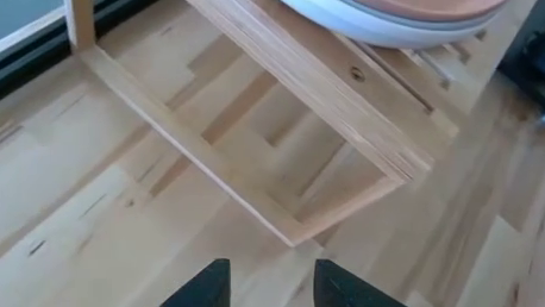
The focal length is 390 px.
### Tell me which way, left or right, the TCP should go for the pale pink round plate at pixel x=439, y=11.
right

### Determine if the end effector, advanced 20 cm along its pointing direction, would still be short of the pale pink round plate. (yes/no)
no

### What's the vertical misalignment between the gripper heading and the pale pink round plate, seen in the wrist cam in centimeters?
up: 8.0 cm

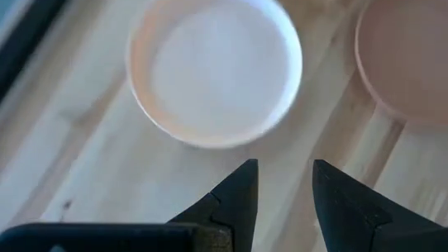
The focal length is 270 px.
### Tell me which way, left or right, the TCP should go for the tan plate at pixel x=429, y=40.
right

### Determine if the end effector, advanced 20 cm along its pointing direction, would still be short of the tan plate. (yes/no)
yes

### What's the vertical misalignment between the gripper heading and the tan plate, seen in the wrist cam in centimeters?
up: 4.3 cm

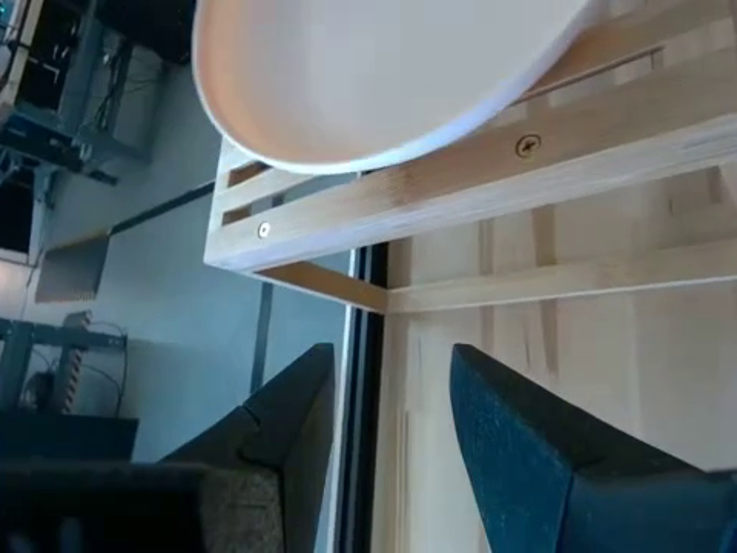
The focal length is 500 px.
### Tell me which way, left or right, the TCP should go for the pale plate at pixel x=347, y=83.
left

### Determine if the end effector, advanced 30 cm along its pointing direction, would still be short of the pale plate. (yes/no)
no

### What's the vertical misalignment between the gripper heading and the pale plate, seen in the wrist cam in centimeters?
up: 6.2 cm

